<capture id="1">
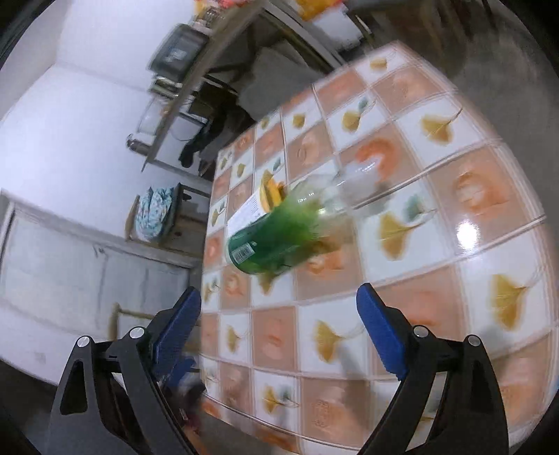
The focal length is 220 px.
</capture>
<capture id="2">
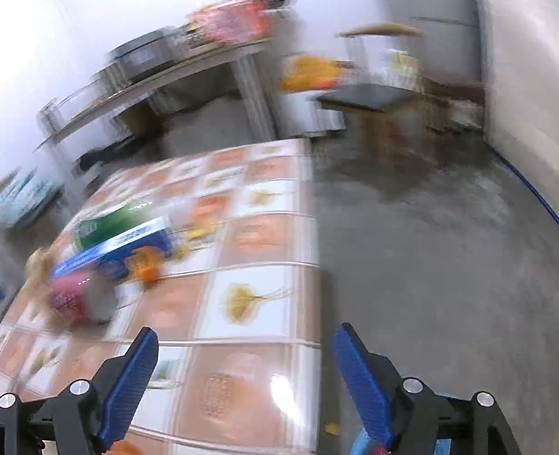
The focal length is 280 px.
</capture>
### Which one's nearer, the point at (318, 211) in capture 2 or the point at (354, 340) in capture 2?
the point at (354, 340) in capture 2

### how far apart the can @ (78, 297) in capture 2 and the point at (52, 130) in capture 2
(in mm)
~1382 mm

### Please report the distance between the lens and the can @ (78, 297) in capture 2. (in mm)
~249 mm

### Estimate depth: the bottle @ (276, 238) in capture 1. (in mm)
~252 mm

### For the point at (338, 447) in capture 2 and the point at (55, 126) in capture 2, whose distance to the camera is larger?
the point at (55, 126) in capture 2

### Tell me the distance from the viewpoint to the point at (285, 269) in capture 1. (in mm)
~296 mm

